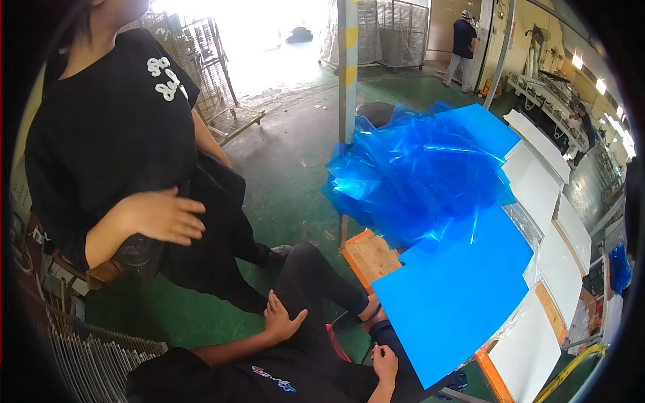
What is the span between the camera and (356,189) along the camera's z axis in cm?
43.9

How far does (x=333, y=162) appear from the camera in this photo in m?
0.510

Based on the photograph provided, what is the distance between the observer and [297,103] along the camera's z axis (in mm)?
2291

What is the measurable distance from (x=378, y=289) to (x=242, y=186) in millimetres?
442

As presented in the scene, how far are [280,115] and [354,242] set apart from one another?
172.8 cm

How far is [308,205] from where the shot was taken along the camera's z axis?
143.7 cm

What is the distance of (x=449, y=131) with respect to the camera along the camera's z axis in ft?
1.445

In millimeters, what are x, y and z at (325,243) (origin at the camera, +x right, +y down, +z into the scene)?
(-1, 222, 1269)

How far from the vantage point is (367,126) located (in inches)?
20.38

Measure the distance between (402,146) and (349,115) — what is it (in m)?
0.145

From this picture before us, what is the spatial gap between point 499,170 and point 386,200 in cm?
33.4

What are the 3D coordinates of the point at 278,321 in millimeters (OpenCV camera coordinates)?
(-123, 299, 472)

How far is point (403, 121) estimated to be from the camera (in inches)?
19.05

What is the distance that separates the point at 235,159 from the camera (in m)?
1.796

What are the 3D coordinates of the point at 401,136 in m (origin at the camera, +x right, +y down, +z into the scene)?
(0.189, -0.177, 0.469)

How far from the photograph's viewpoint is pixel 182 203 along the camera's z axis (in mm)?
278

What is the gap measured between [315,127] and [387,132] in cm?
157.0
